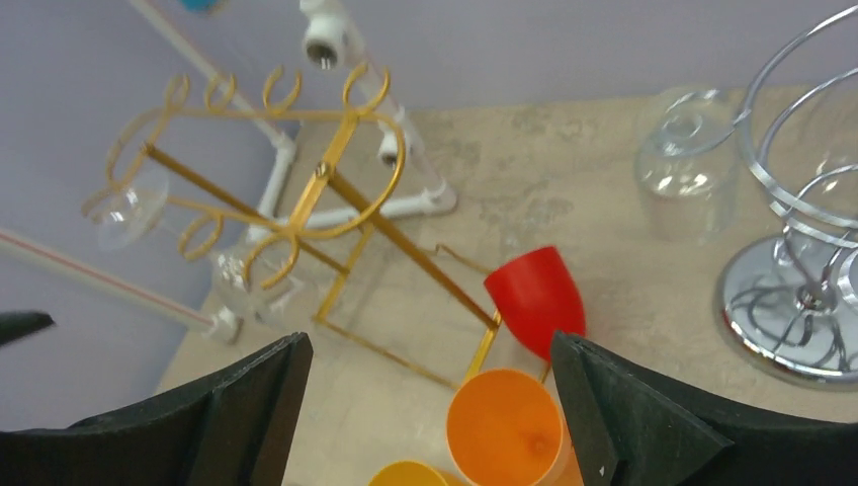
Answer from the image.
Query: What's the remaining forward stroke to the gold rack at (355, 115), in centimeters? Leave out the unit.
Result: 15
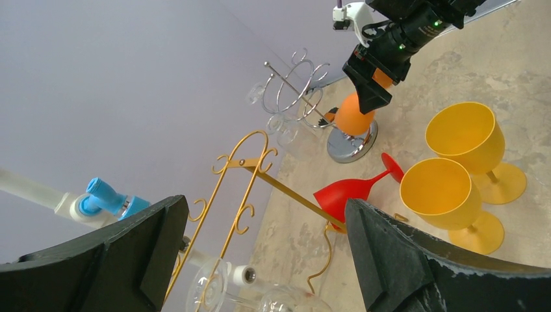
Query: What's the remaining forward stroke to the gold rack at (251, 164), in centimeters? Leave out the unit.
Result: 16
